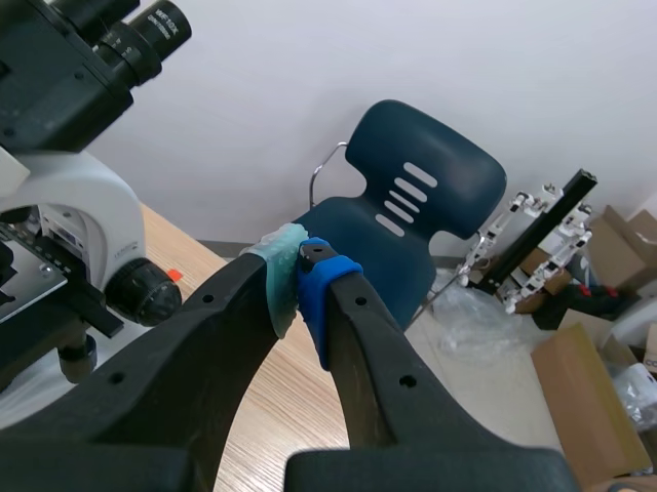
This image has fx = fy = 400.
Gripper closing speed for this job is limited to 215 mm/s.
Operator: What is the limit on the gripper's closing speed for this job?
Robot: The gripper's closing speed is limited to 215 mm/s.
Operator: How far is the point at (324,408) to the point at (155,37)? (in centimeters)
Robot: 43 cm
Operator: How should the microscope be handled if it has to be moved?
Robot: Hold it firmly by its solid frame, keep it upright, and avoid pulling on the eyepieces or touching the lenses.
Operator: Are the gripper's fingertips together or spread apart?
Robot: The gripper's fingertips are together.
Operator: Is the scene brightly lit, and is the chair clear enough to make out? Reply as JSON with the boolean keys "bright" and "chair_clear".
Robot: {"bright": true, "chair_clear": true}
